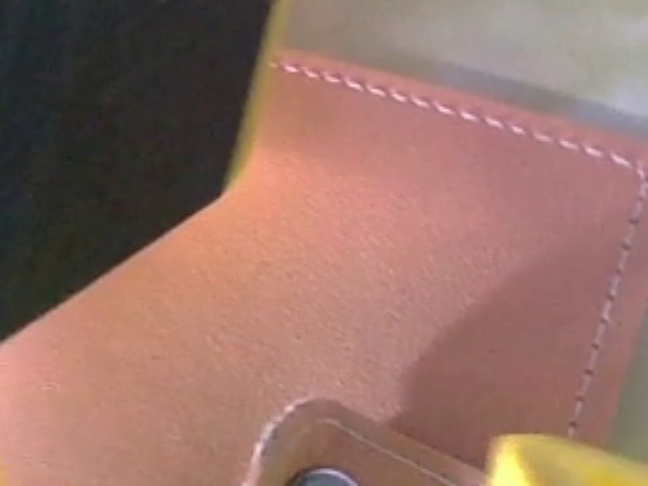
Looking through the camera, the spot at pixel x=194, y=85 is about 87 mm away.
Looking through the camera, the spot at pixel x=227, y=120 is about 95 mm away.
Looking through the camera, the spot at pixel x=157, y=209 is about 89 mm away.
